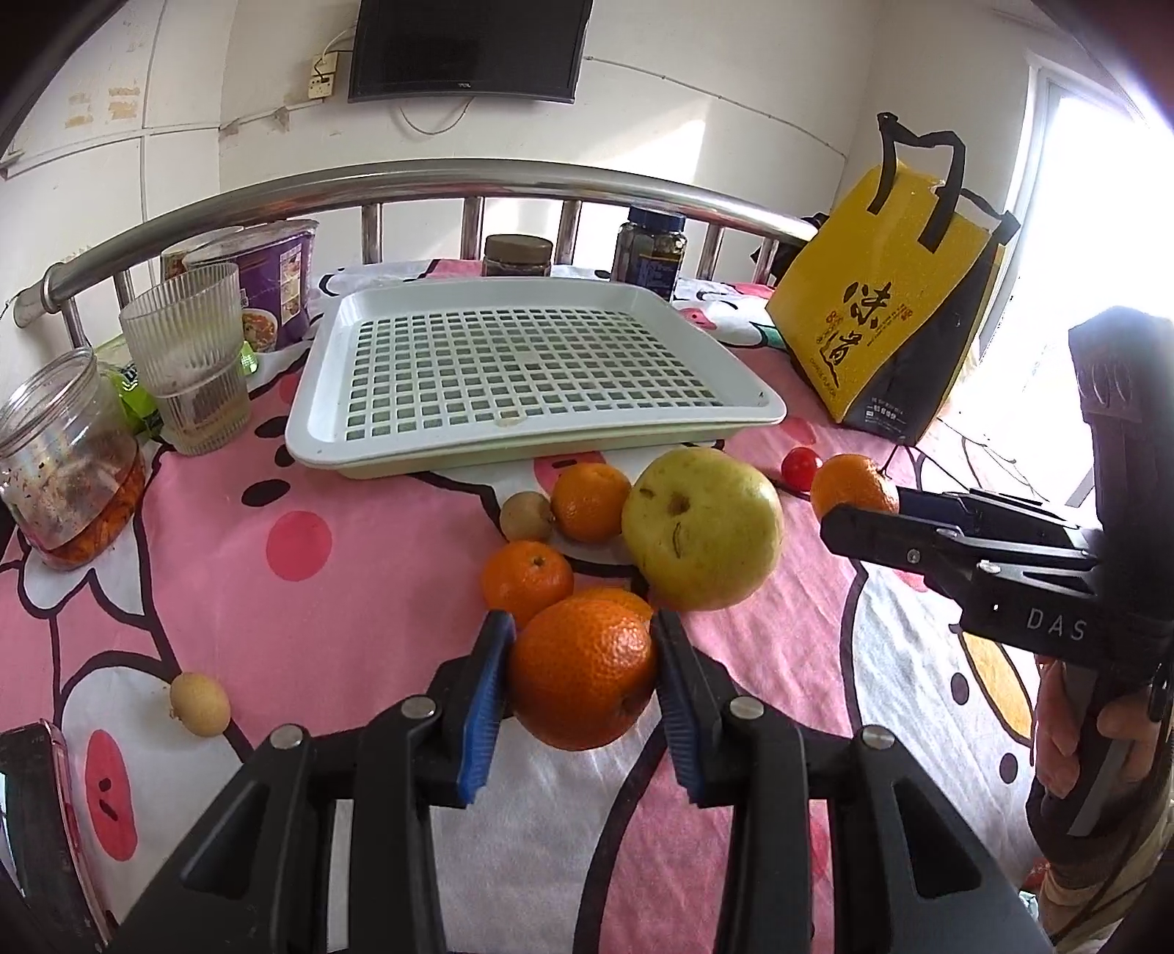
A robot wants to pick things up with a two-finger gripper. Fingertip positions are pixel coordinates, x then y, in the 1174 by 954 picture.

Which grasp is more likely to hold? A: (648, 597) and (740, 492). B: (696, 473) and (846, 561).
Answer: A

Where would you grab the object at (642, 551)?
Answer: [[614, 484], [789, 581]]

